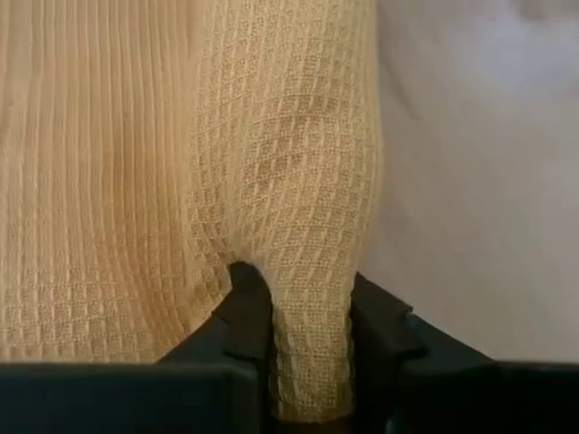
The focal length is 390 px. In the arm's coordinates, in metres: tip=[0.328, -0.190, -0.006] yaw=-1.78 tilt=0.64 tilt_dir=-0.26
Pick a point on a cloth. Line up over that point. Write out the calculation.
Cloth: pixel (308, 301)
Going straight down, the gripper lands at: (298, 289)
Gap right in the picture ≈ -0.002 m
Gap up in the picture ≈ -0.006 m
Picture right, in the arm's axes = (cos(yaw), sin(yaw)) = (cos(-1.78), sin(-1.78)) = (-0.208, -0.978)
Picture up, in the arm's axes = (-sin(yaw), cos(yaw)) = (0.978, -0.208)
Move = gap right · picture right + gap up · picture up = -0.002 · (-0.208, -0.978) + (-0.006) · (0.978, -0.208) = (-0.005, 0.003) m
New position = tip + move = (0.328, -0.190) + (-0.005, 0.003) = (0.323, -0.187) m
Length of the move = √((-0.005)² + 0.003²) = 0.006 m
Already lined up (within 0.02 m)? 0.006 < 0.02, so yes
